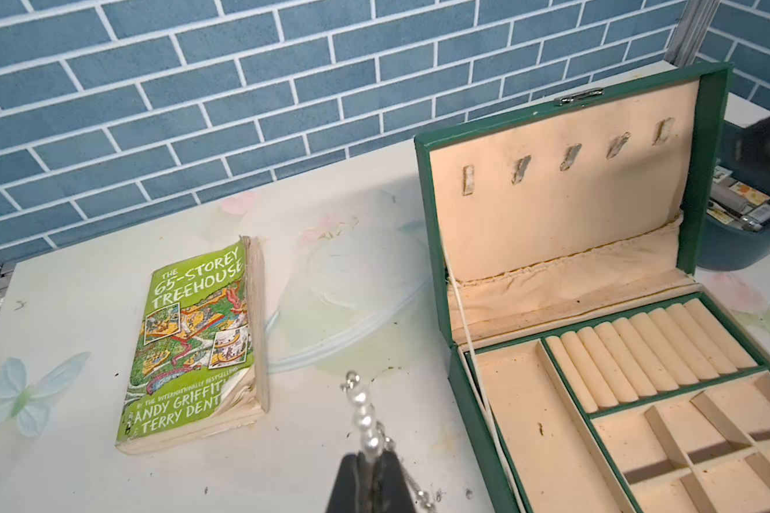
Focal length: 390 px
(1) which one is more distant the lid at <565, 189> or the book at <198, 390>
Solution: The book.
